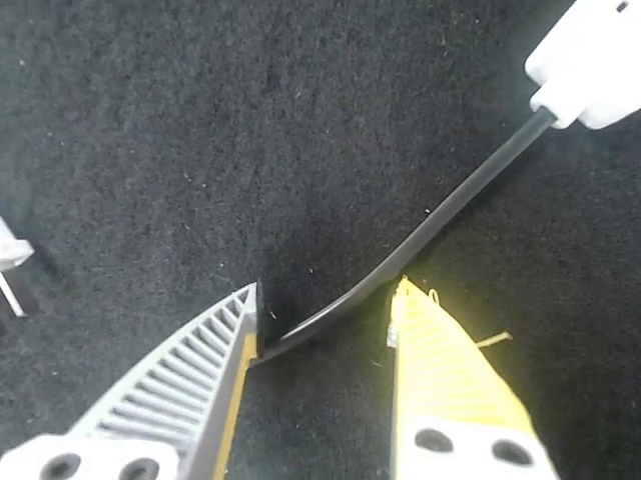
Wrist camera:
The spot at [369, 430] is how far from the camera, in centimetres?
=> 12.8 centimetres.
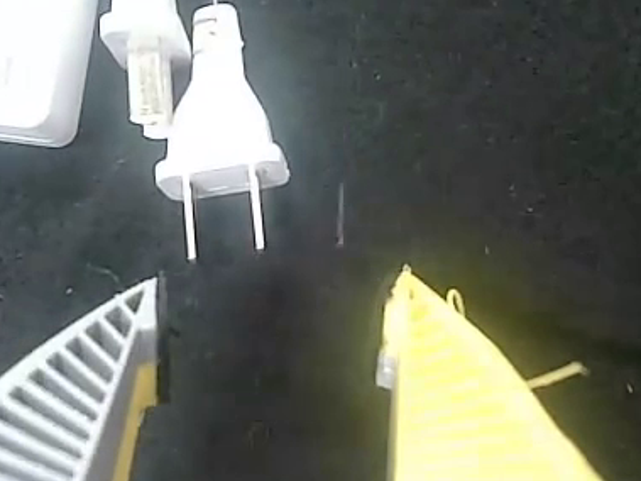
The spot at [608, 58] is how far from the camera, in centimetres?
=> 16.0 centimetres.
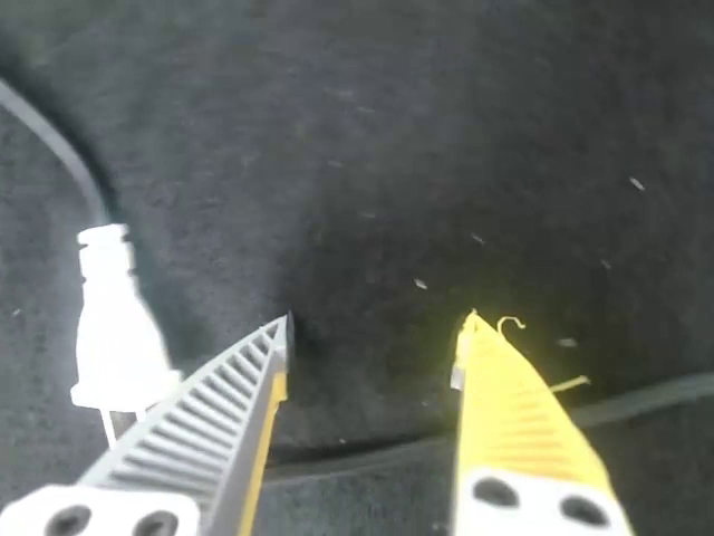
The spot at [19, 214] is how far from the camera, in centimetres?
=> 11.2 centimetres.
